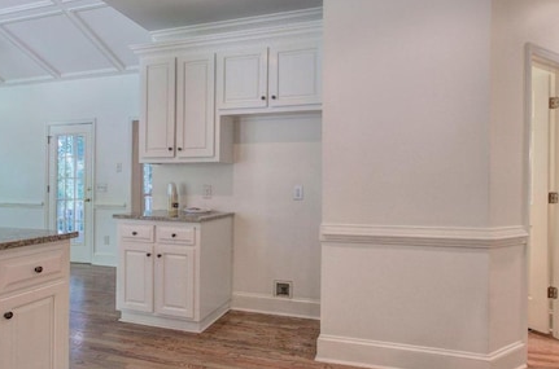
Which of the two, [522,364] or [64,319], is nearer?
[64,319]

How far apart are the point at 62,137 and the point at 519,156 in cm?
572

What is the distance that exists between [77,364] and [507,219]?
2.89 m

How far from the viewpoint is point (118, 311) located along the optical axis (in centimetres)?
344

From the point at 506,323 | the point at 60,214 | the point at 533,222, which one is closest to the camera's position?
the point at 506,323

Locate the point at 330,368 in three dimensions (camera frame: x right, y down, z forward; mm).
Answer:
(322, 1177, 2396)

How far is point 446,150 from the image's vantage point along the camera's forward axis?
2291 millimetres

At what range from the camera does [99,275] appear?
4.83 m

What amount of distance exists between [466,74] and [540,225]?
1547mm

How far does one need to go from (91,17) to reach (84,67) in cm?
111

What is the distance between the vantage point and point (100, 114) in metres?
5.37

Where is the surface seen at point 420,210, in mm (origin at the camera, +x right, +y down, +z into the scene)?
(875, 162, 2336)

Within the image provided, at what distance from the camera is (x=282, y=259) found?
3.45 meters

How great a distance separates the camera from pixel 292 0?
313cm

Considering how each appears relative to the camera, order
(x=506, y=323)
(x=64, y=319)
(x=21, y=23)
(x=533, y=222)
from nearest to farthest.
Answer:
(x=64, y=319), (x=506, y=323), (x=533, y=222), (x=21, y=23)

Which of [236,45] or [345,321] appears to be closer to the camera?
[345,321]

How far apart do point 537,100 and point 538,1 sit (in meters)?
0.77

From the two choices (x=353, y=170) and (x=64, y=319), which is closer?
(x=64, y=319)

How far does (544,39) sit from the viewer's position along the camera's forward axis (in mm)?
2577

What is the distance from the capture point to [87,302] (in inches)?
147

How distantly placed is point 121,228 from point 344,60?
2229 millimetres

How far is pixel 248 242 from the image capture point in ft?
11.7

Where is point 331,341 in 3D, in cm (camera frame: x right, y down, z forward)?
(34, 104, 249)
